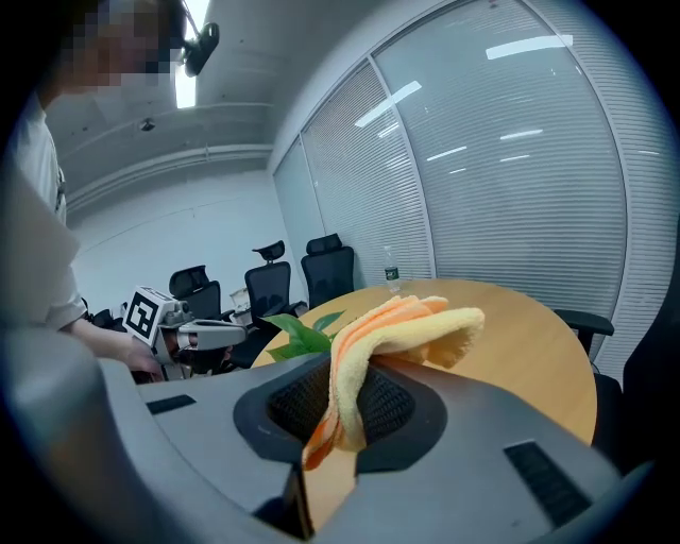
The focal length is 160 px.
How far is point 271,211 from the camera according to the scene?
2566 mm

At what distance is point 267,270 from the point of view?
4.708 feet

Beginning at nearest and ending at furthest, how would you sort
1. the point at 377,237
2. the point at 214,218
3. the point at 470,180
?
the point at 470,180, the point at 377,237, the point at 214,218

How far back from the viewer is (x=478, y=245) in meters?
0.694

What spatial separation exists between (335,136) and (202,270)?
159.0 cm

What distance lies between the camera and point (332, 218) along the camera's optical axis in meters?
1.575

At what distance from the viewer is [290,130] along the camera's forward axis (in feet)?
5.399

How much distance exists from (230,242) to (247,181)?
111.8cm

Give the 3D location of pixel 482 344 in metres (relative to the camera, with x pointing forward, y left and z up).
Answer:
(0.314, -0.360, -0.189)

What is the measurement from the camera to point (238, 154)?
1953mm

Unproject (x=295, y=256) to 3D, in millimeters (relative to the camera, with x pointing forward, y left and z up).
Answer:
(2588, 770, 241)

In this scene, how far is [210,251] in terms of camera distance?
2078 millimetres

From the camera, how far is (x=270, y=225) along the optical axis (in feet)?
8.393

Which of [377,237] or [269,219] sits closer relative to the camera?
[377,237]

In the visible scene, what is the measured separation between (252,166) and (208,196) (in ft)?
3.041

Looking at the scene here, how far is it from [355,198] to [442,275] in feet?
2.928

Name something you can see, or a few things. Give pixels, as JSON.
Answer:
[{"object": "cloth", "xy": [405, 329]}]

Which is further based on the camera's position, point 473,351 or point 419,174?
point 419,174
